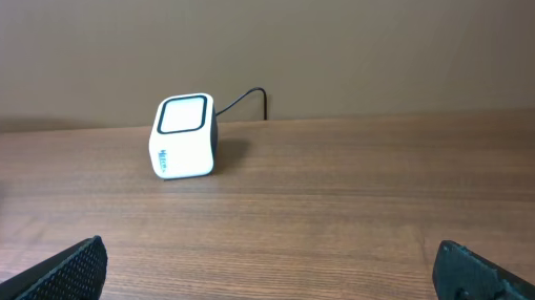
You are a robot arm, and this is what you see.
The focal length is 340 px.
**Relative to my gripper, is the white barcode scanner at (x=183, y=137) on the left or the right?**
Left.

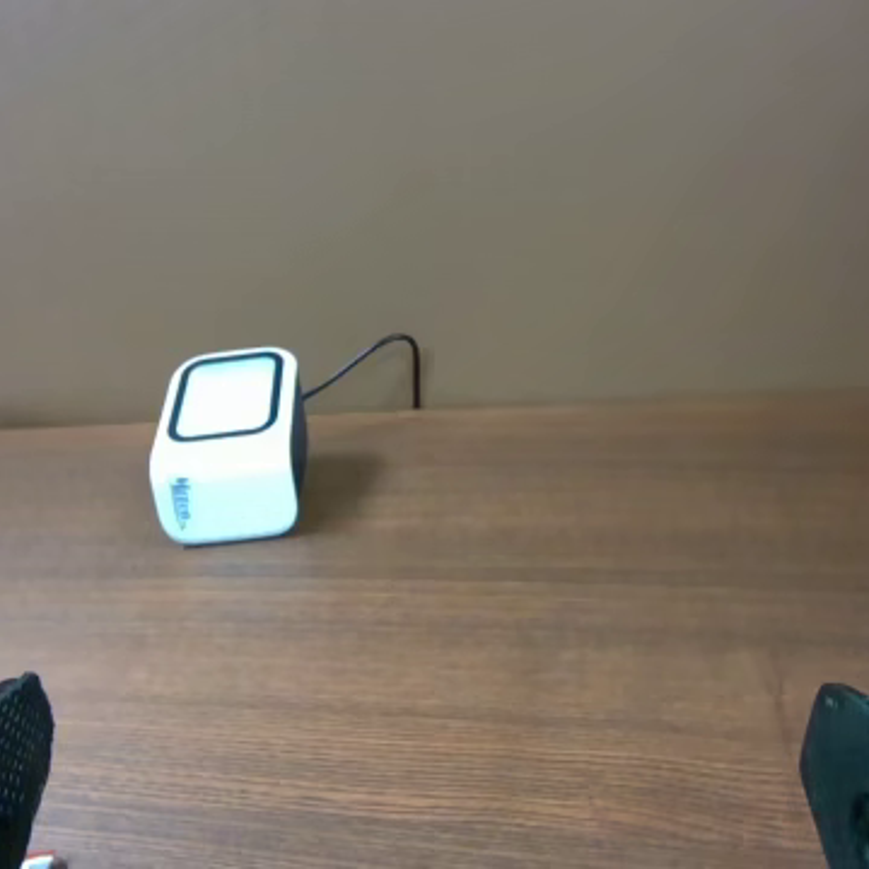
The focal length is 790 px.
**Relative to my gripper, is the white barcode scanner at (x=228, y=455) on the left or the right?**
Left.

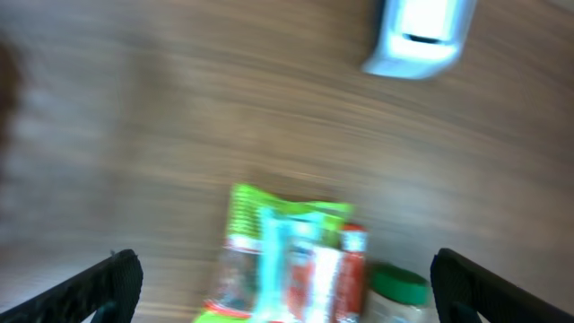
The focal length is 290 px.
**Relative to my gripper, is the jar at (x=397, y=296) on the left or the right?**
Right.

